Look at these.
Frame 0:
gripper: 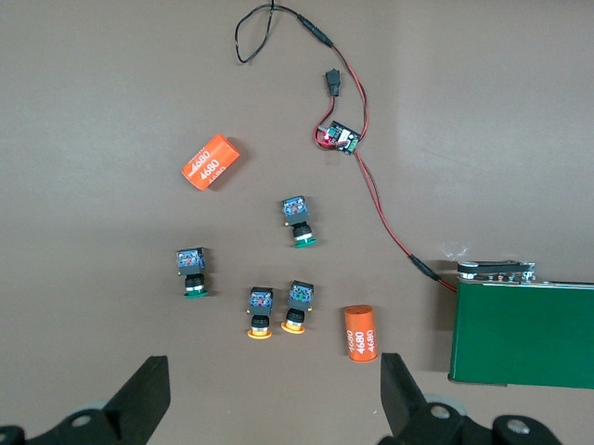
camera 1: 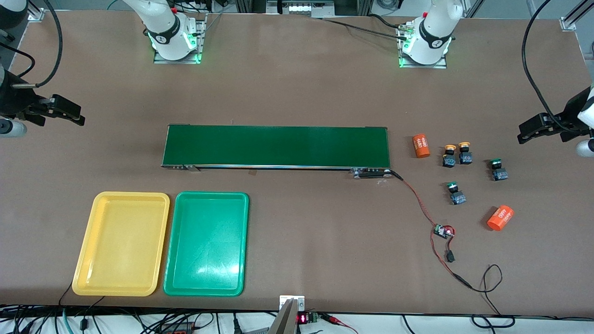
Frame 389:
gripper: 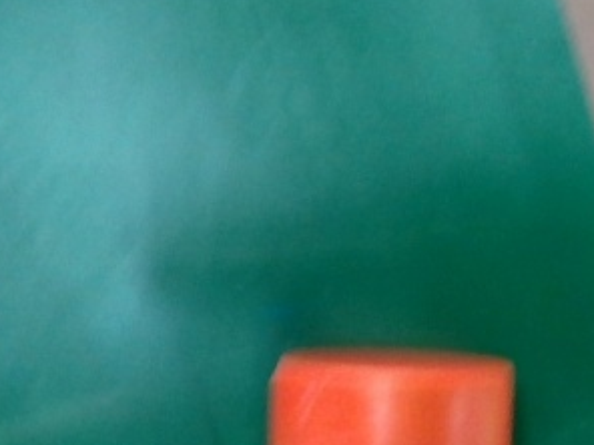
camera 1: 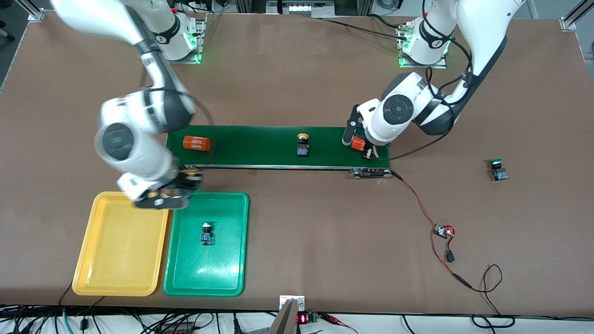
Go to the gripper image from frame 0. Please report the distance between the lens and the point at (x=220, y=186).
0.581 meters
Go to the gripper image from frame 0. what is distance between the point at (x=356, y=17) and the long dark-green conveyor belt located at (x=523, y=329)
0.523 meters
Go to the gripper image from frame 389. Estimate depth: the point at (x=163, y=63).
0.172 meters
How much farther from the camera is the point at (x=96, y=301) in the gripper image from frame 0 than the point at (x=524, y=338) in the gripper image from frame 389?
0.444 meters
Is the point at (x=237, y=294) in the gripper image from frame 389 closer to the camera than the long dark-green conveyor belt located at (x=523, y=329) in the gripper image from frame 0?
yep
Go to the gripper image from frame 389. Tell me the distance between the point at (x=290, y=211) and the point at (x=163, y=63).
0.039 meters
